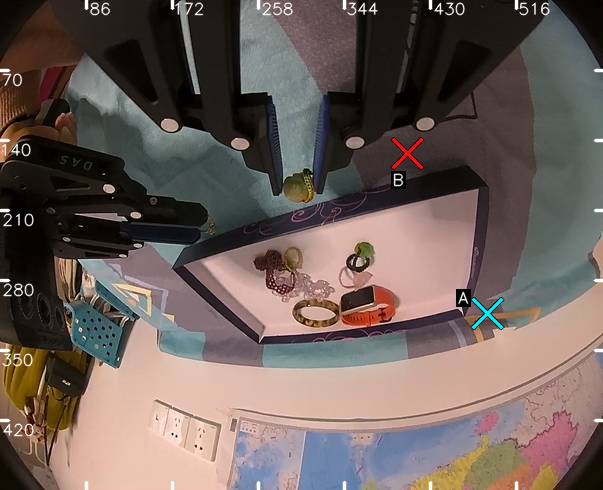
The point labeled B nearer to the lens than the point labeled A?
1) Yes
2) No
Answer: 1
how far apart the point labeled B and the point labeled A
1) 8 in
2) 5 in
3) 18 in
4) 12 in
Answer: 4
